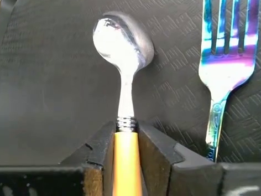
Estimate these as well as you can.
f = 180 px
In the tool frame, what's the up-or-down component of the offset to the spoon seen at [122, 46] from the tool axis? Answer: 4.5 centimetres up
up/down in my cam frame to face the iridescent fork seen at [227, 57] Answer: up
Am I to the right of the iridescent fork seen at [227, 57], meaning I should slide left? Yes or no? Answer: no
